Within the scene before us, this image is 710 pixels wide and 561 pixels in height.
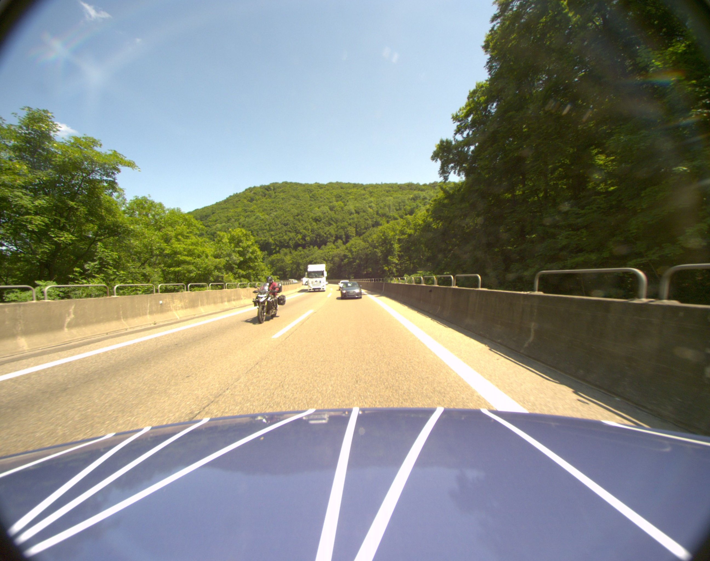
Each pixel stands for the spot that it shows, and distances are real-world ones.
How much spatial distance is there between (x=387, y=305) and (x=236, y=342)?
9.35 m

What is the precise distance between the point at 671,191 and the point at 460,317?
1142 centimetres

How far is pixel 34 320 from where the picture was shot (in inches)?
245

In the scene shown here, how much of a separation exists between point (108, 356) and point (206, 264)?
1835 cm

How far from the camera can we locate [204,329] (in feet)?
29.8

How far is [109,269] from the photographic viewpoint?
14.3 metres

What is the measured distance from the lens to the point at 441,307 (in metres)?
9.21

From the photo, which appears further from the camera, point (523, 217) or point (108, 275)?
point (523, 217)

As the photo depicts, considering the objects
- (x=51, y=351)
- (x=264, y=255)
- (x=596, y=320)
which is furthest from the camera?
(x=264, y=255)

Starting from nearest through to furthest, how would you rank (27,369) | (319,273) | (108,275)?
(27,369) < (108,275) < (319,273)

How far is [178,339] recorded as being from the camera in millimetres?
7612

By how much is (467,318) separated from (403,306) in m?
6.59

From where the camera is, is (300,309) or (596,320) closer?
(596,320)

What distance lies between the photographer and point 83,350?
6601mm

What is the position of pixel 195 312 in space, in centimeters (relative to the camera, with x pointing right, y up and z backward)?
(-799, -146, -1238)

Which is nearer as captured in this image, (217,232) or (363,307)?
(363,307)

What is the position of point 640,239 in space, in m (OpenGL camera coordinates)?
(15.91, 2.44, -13.97)

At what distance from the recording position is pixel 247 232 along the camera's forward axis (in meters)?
31.6

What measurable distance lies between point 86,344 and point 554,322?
1151 cm

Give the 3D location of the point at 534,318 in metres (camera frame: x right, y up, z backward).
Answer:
(3.20, -0.63, -4.48)

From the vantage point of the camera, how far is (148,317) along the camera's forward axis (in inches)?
379

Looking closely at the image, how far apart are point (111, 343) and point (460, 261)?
115 ft

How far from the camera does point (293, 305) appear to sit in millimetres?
17491
